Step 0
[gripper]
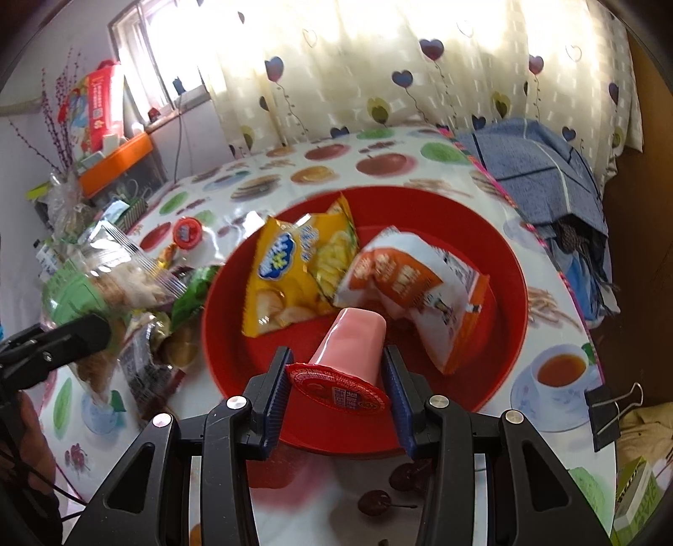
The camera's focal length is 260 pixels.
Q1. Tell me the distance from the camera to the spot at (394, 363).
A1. The spot at (394, 363) sits 10.3 centimetres from the camera.

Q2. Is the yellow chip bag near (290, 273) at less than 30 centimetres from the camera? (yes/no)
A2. yes

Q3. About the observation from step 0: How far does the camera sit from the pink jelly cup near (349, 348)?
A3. From the lens, the pink jelly cup near (349, 348) is about 10.7 centimetres away.

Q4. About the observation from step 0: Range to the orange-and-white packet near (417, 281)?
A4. Seen from the camera, the orange-and-white packet near (417, 281) lies at a depth of 13.7 centimetres.

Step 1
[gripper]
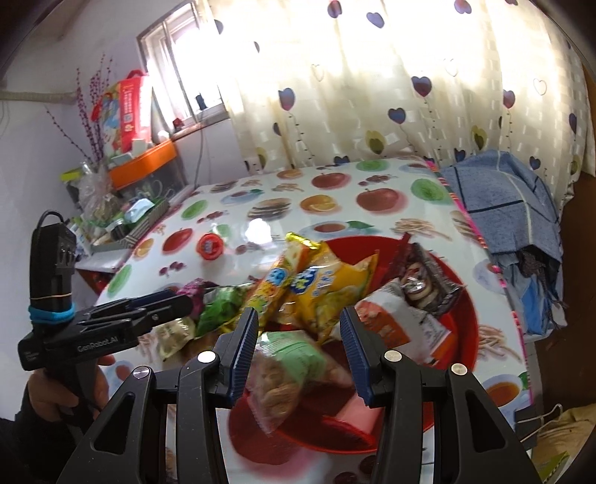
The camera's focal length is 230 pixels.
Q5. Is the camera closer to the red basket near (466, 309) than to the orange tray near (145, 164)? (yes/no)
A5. yes

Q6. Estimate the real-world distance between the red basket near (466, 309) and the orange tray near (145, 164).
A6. The Euclidean distance from the red basket near (466, 309) to the orange tray near (145, 164) measures 88.1 centimetres.

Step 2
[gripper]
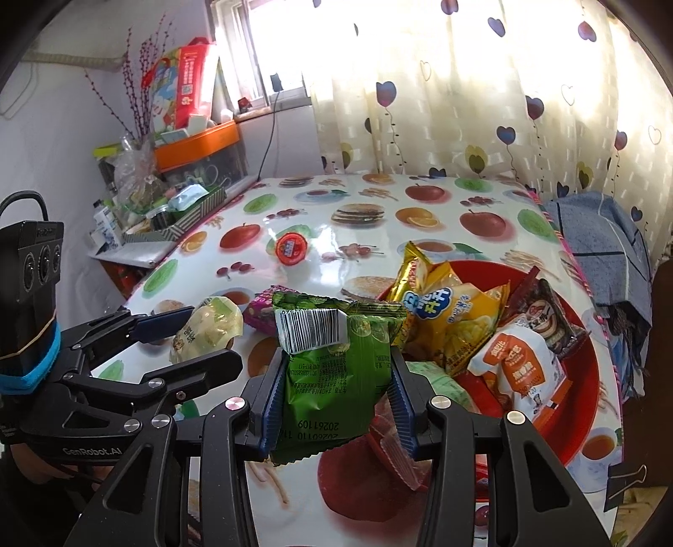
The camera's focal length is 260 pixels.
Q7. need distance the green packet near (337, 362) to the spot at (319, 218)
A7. The direct distance between the green packet near (337, 362) and the spot at (319, 218) works out to 39.3 centimetres.

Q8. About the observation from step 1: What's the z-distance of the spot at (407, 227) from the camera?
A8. The depth of the spot at (407, 227) is 32.3 centimetres.

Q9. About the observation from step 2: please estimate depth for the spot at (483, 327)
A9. Seen from the camera, the spot at (483, 327) lies at a depth of 18.1 centimetres.

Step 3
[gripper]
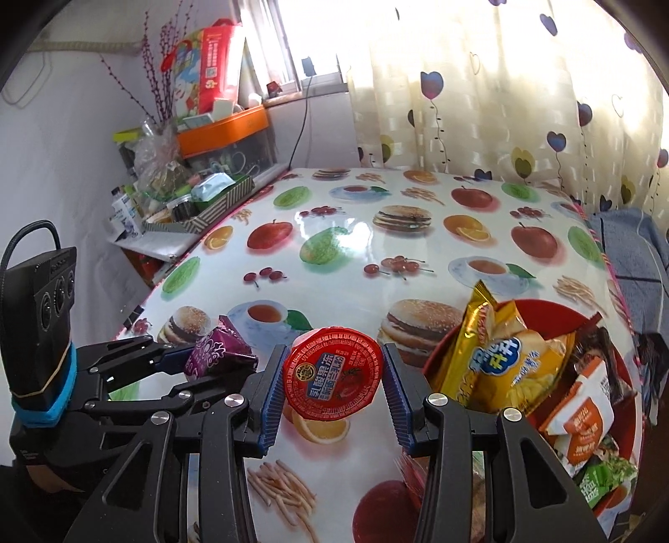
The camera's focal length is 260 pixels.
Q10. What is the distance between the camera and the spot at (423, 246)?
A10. The depth at the spot at (423, 246) is 33.9 centimetres.

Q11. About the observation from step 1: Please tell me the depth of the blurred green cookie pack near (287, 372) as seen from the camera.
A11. The blurred green cookie pack near (287, 372) sits 13.7 centimetres from the camera.

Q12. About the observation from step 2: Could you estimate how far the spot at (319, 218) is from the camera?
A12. Seen from the camera, the spot at (319, 218) lies at a depth of 45.9 centimetres.

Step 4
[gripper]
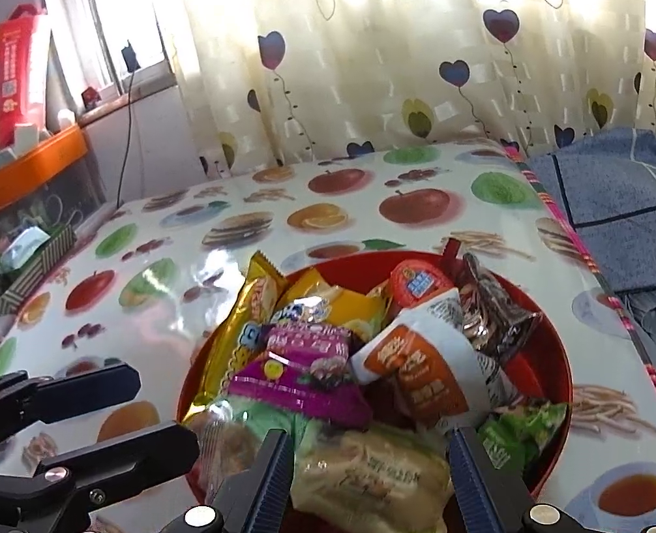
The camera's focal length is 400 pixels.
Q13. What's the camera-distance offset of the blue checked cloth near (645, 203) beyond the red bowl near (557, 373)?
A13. Subtracting the depth of the red bowl near (557, 373) from that of the blue checked cloth near (645, 203) gives 24.5 centimetres.

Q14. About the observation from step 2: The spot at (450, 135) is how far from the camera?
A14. From the lens, the spot at (450, 135) is about 50.9 centimetres away.

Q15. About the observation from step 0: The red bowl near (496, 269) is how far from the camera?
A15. From where the picture was taken, the red bowl near (496, 269) is about 16.6 centimetres away.

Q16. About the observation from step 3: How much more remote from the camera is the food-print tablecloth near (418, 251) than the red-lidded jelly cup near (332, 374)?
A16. The distance from the camera to the food-print tablecloth near (418, 251) exceeds that to the red-lidded jelly cup near (332, 374) by 22.9 centimetres.

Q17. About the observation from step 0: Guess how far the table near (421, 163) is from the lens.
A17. Looking through the camera, the table near (421, 163) is about 35.5 centimetres away.

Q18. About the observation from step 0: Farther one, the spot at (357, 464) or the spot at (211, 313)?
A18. Between the spot at (211, 313) and the spot at (357, 464), the one that lies farther from the camera is the spot at (211, 313).

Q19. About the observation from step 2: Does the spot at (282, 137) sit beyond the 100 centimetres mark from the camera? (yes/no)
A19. no

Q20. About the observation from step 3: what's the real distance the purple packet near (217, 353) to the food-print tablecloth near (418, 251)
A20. distance from the purple packet near (217, 353) to the food-print tablecloth near (418, 251) is roughly 28.2 centimetres

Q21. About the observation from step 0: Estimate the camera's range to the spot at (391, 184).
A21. The z-distance from the camera to the spot at (391, 184) is 33.3 centimetres.

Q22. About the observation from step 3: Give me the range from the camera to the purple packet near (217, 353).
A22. Along the camera's viewing axis, the purple packet near (217, 353) is 13.6 centimetres out.

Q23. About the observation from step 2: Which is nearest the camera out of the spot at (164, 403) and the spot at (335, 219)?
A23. Comparing the spot at (164, 403) and the spot at (335, 219), the smaller distance from the camera belongs to the spot at (164, 403).

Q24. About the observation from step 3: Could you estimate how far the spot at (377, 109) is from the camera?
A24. Looking through the camera, the spot at (377, 109) is about 46.5 centimetres away.

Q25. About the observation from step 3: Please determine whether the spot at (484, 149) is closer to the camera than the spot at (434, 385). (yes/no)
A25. no

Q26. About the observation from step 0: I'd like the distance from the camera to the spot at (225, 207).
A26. The estimated depth of the spot at (225, 207) from the camera is 40.0 centimetres.

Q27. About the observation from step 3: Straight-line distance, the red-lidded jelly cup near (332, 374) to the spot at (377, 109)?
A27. The 3D distance between the red-lidded jelly cup near (332, 374) and the spot at (377, 109) comes to 56.2 centimetres.

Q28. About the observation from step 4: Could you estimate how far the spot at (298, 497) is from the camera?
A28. The depth at the spot at (298, 497) is 13.5 centimetres.

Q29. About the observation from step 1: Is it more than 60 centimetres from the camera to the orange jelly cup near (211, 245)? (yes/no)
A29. no

